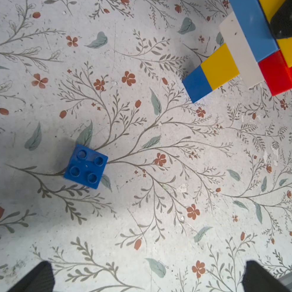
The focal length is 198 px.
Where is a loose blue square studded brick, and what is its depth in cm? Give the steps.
Pixel: (86, 166)
Edges: (70, 160), (103, 173)
Apparent size = sqrt((103 - 70)^2 + (173 - 160)^2) = 35 px
Real size: about 3.2 cm
Depth = focal length * real size / apparent size = 198 * 3.2 / 35 = 18.1 cm
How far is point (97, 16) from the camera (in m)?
0.224
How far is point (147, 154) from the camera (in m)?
0.229
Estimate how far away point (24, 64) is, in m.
0.189
